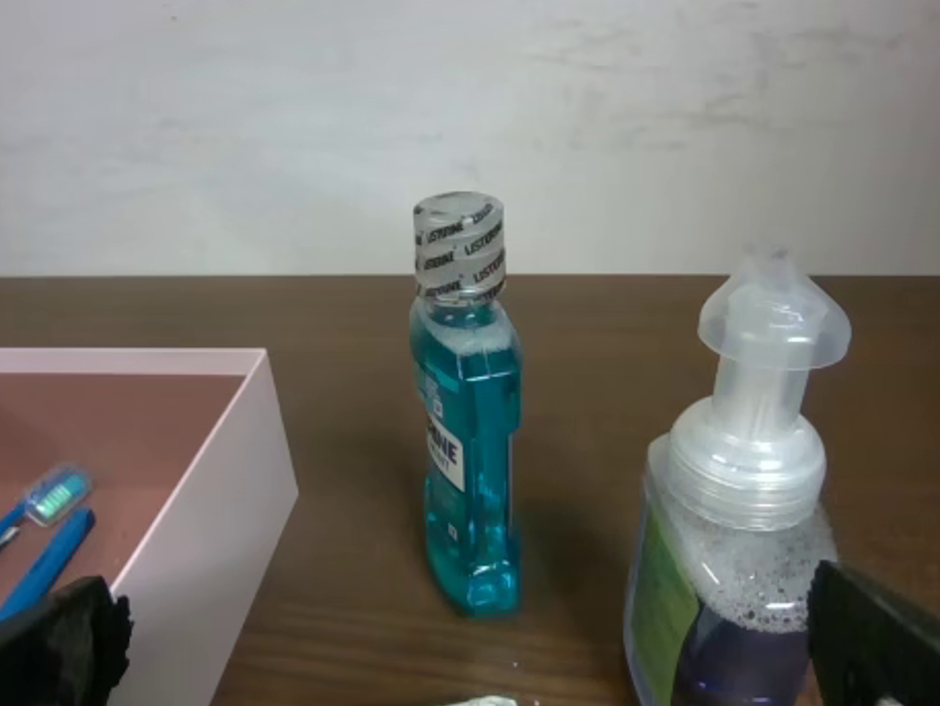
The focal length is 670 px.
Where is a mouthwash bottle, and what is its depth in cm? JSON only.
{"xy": [463, 332], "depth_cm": 23.1}
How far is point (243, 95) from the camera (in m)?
0.57
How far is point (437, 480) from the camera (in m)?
0.27
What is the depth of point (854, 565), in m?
0.30
